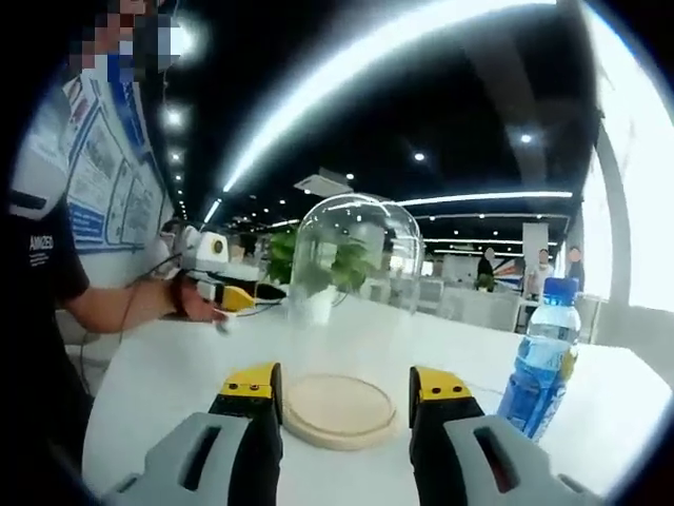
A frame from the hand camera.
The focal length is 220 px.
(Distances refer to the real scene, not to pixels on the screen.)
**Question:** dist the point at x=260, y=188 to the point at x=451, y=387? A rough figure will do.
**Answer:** That's roughly 541 centimetres.

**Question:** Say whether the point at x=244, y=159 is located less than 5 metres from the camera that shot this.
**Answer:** yes

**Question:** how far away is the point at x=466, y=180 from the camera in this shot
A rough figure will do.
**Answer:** Maybe 318 centimetres.

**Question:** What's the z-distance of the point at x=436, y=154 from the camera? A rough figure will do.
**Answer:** 280 centimetres, roughly.

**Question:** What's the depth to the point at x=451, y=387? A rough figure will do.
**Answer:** 8 centimetres.

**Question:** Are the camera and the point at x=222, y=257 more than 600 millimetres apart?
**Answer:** no

